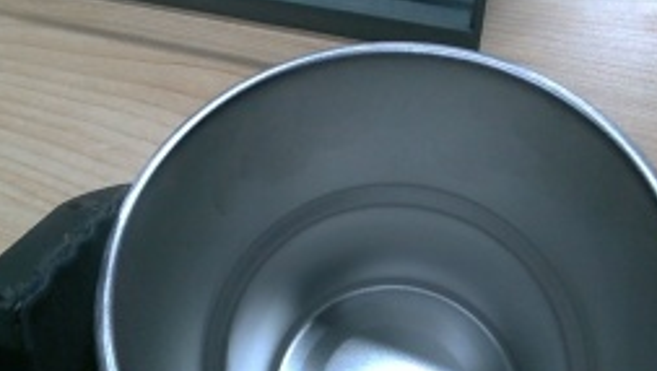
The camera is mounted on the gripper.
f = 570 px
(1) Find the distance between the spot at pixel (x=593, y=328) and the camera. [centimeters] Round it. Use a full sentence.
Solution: The spot at pixel (x=593, y=328) is at a depth of 8 cm.
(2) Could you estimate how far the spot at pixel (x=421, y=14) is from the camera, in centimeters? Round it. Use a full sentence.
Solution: The distance from the camera to the spot at pixel (x=421, y=14) is 20 cm.
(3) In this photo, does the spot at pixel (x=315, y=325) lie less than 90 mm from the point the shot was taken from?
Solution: no
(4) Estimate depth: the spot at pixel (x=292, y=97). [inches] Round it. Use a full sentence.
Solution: The spot at pixel (x=292, y=97) lies at roughly 3 in from the camera.
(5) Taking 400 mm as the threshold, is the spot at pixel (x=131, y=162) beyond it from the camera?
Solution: no
